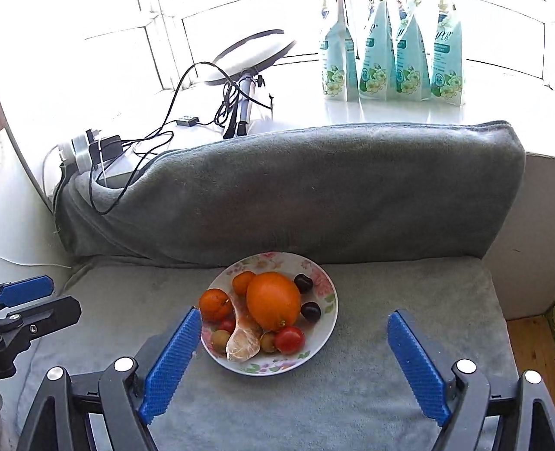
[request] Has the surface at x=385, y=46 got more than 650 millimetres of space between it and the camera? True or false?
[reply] false
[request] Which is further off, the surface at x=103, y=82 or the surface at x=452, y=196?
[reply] the surface at x=103, y=82
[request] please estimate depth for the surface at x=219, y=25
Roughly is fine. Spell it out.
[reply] eight hundred twenty-five millimetres
